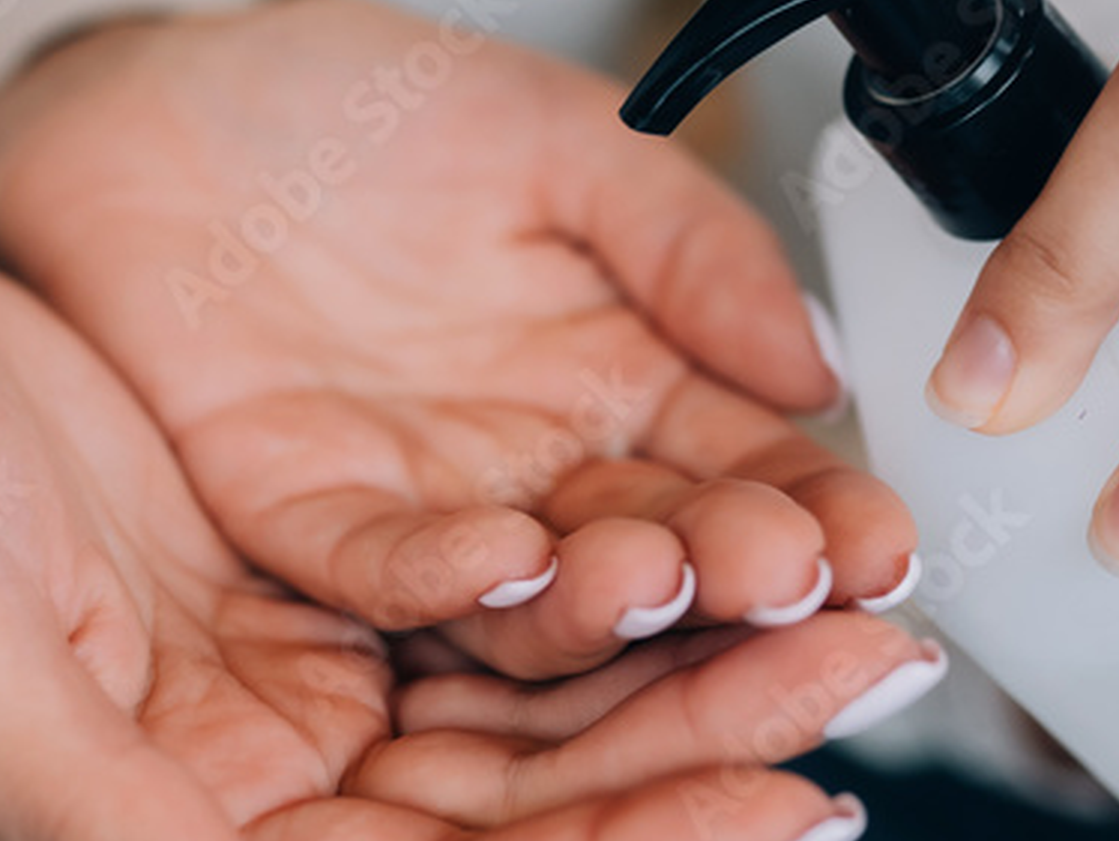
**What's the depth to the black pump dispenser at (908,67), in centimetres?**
Around 27.9 centimetres

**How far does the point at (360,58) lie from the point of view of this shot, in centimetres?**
Around 41.7 centimetres

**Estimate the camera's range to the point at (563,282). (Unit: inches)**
Around 15.5 inches

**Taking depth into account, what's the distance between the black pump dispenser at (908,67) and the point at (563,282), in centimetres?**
Around 12.8 centimetres

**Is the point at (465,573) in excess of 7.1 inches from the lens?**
Yes

